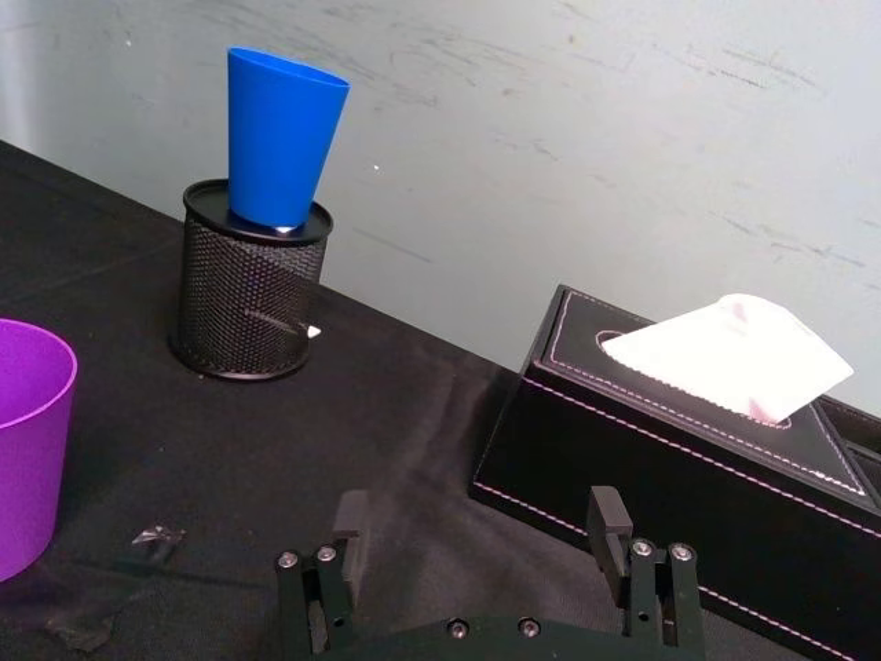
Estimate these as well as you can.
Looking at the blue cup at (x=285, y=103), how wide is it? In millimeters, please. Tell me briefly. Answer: 50mm wide.
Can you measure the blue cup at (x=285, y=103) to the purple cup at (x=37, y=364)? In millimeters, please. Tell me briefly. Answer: 158mm
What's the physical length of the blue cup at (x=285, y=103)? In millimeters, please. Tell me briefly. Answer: I'd guess 94mm.
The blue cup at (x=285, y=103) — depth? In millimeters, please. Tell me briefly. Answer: Maybe 263mm.
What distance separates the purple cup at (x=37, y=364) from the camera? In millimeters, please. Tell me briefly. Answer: The depth is 195mm.
